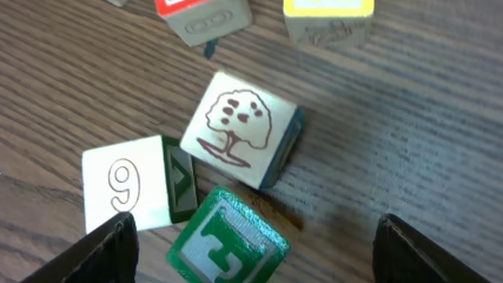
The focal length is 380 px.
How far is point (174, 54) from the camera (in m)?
0.167
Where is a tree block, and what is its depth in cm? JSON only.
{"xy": [247, 123], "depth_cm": 12.3}
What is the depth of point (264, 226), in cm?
11.5
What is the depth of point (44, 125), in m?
0.173
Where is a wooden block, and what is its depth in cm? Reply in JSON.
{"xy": [137, 172], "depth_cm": 12.7}
